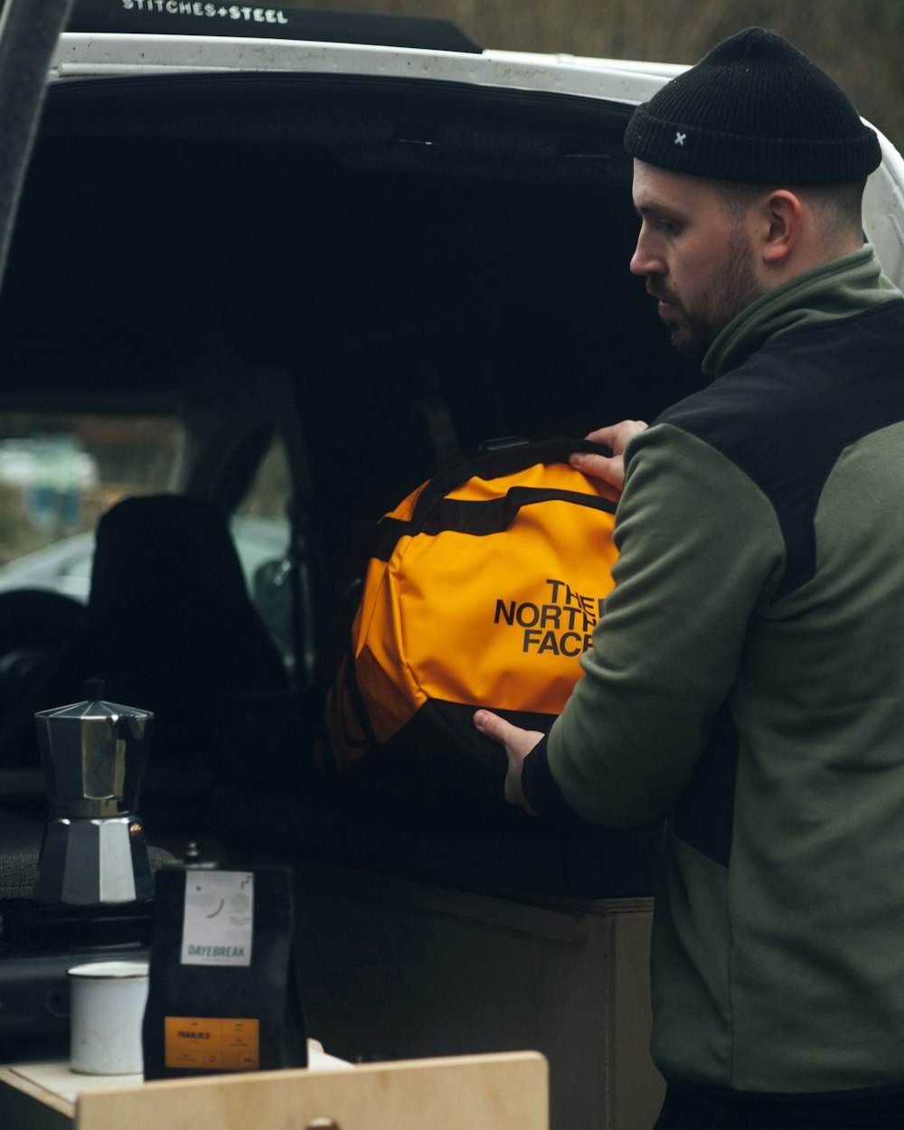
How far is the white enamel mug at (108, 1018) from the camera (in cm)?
286.6
